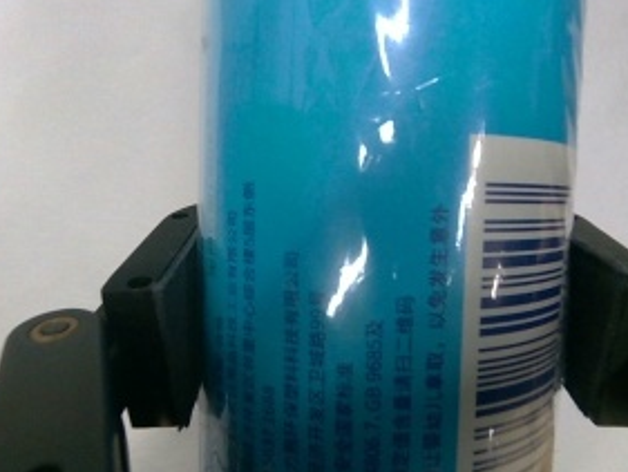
Less than 40 mm between the lens and the barcode near 521,305? Answer yes or no.
no
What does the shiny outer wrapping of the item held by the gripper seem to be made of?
Clear plastic film
Next: depth of point 41,157 minus depth of point 472,412.
Point 41,157 is farther by 96 mm.
Point 16,321 closer than 400 mm to the lens? Answer yes or no.
yes
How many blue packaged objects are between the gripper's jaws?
There is one blue packaged object between the jaws.
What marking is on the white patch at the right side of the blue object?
Dark blue barcode stripes
